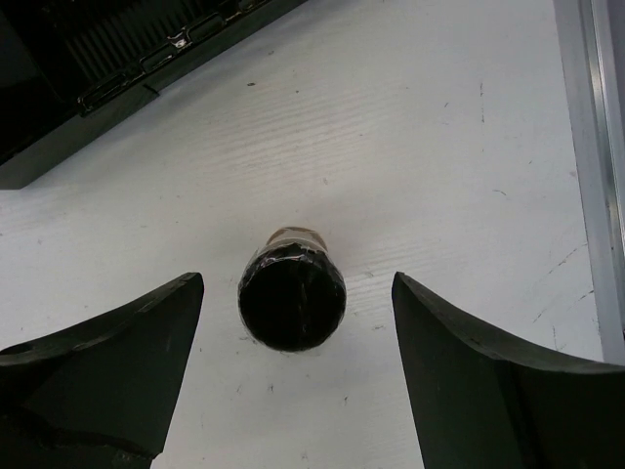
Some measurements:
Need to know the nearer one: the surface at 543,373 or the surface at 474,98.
Should be the surface at 543,373.
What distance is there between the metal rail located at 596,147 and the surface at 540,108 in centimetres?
I'd say 5.0 cm.
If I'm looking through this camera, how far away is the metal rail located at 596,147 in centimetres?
25.1 cm.
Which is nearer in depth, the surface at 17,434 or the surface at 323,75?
The surface at 17,434 is closer.
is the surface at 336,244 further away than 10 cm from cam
Yes
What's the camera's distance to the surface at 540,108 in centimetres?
It's 23.9 cm away.
